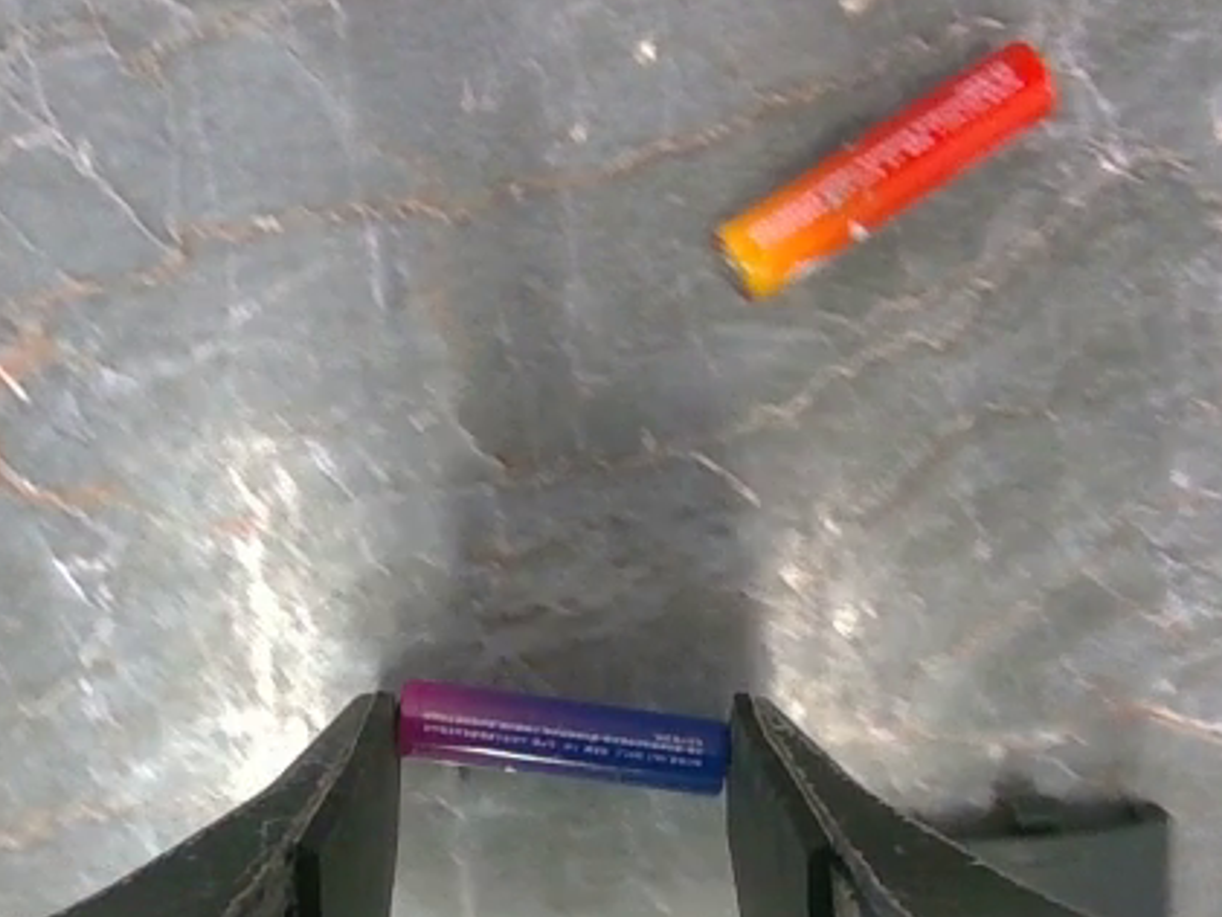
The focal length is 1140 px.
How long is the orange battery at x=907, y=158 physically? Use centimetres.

4.3 cm

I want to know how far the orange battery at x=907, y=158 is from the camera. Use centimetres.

13.3 cm

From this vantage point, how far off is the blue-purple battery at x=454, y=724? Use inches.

5.8 in

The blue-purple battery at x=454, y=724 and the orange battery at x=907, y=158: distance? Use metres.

0.089 m

